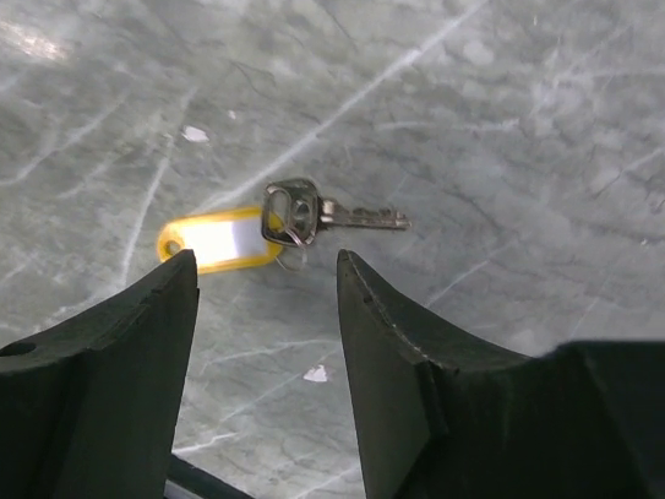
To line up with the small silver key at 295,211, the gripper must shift right.
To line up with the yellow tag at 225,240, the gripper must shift left.
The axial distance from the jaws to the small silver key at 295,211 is 1 inch.
